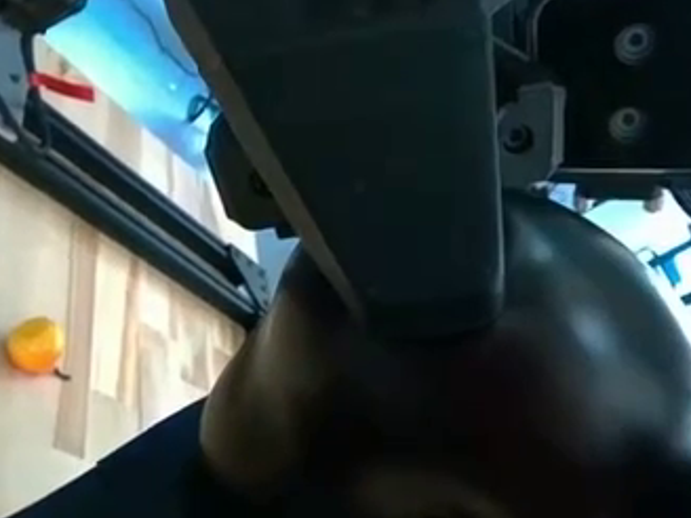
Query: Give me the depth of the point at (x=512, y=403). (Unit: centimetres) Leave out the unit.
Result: 6.4
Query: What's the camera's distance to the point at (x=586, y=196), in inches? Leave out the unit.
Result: 6.6
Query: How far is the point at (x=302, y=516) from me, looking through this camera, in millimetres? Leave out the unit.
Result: 71
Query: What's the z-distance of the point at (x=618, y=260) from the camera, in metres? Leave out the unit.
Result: 0.074
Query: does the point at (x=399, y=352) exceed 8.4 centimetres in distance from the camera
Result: No.
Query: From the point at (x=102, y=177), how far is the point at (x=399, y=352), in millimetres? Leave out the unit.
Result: 559
